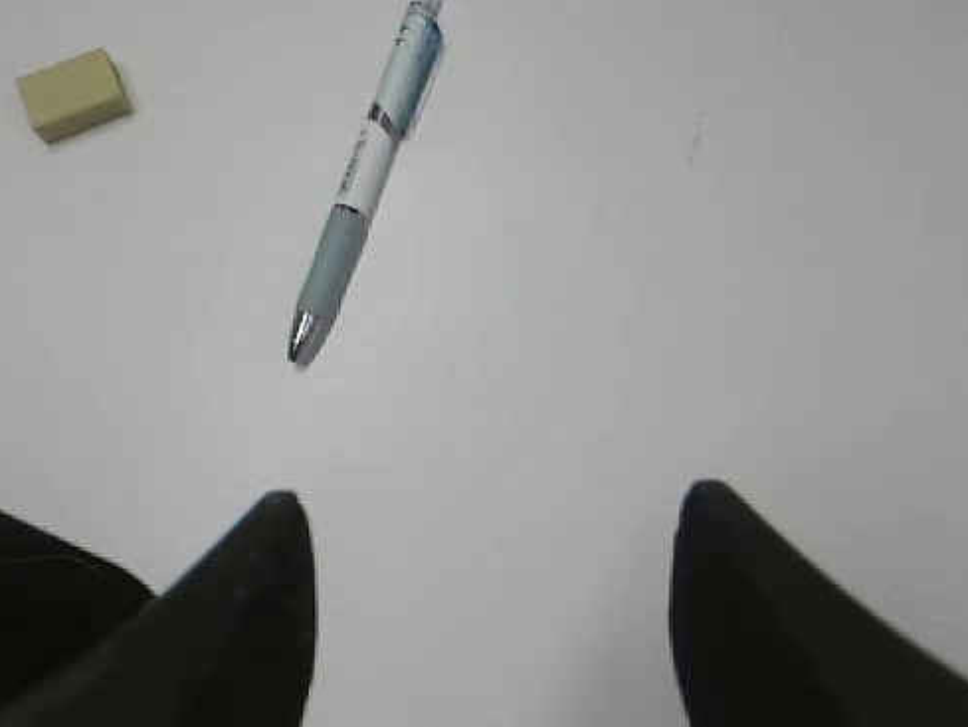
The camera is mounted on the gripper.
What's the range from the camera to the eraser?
13.0 in.
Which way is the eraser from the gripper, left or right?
Left.
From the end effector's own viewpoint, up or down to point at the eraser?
Up.
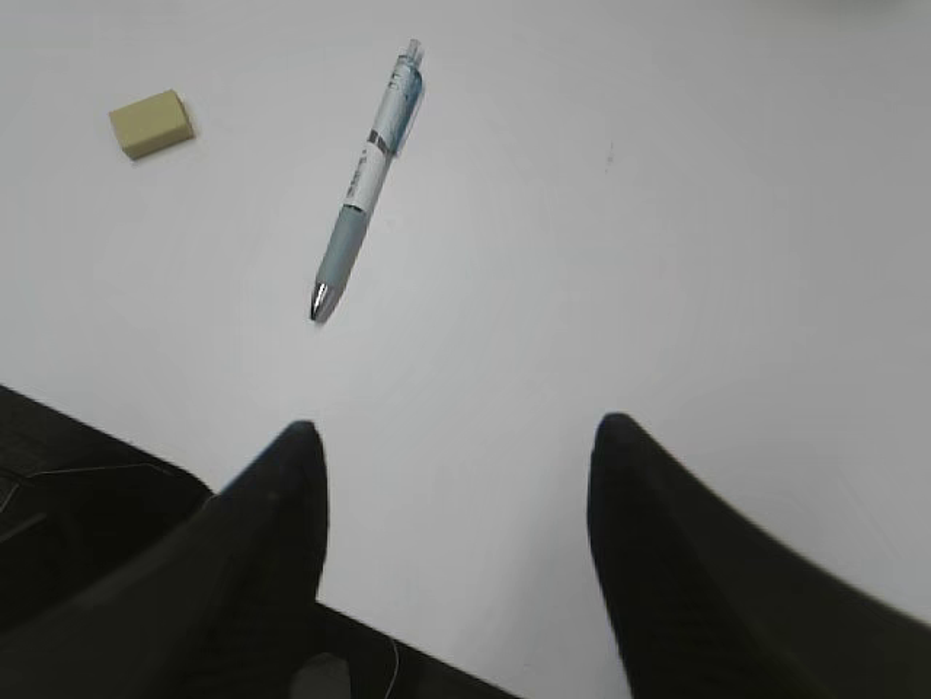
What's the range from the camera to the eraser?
13.0 in.
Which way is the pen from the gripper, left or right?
Left.
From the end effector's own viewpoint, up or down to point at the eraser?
Up.
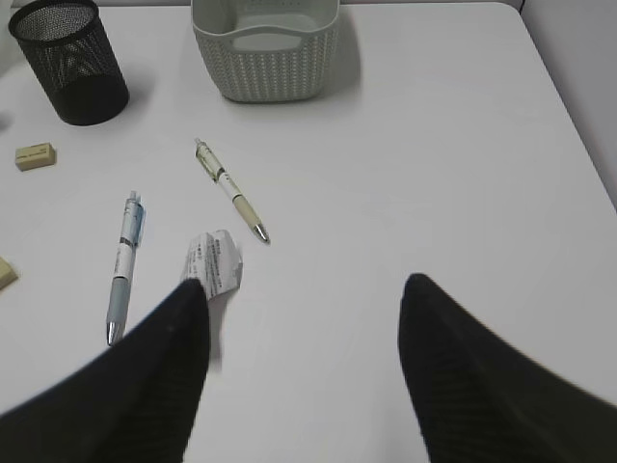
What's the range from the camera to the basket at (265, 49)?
17.6 in.
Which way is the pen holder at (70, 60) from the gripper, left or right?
Left.
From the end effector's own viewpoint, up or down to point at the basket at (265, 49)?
Up.
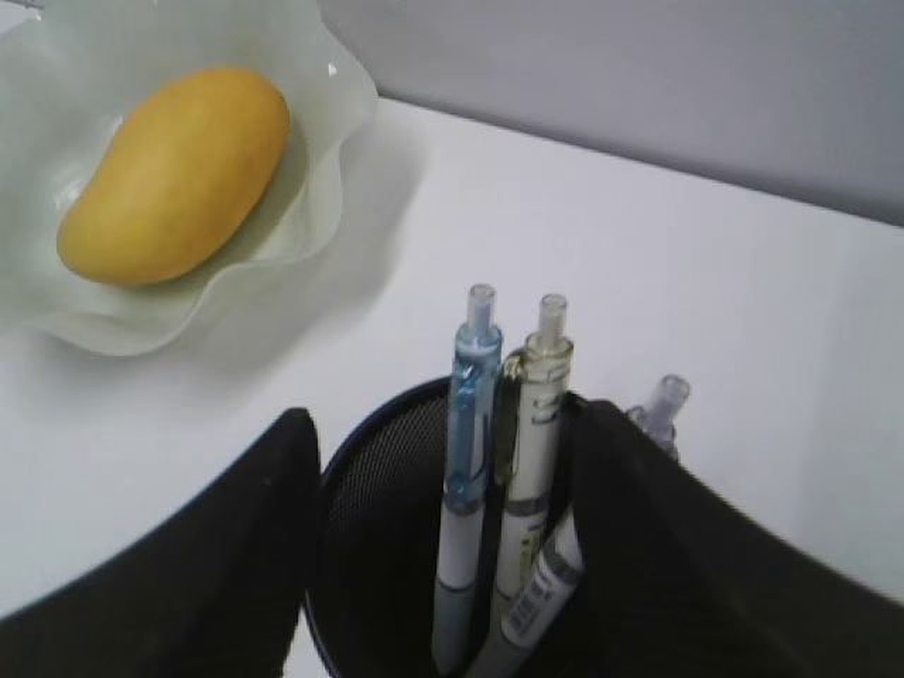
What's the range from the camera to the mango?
11.0 in.
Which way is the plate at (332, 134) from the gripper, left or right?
Left.
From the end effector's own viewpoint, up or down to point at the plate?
Up.
